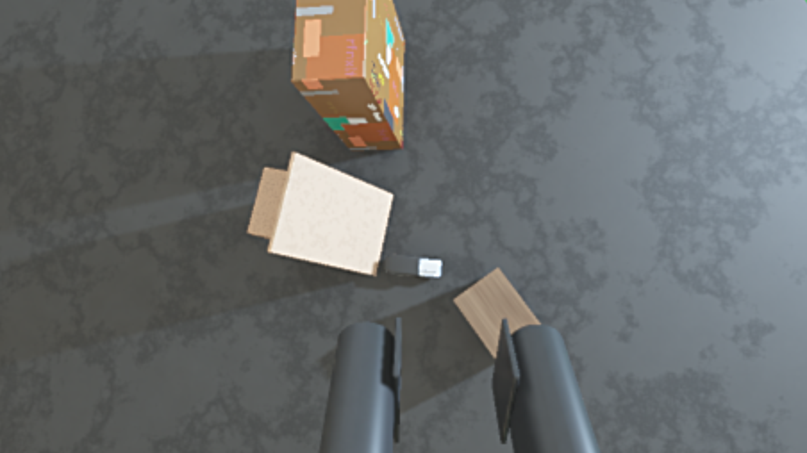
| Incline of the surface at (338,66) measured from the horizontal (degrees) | 0° |
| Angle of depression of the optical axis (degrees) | 77° |
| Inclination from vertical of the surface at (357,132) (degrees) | 0° |
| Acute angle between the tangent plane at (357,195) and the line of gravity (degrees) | 29° |
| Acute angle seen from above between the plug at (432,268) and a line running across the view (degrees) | 6° |
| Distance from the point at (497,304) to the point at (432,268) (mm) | 63mm |
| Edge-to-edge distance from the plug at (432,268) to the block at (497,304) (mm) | 22mm |
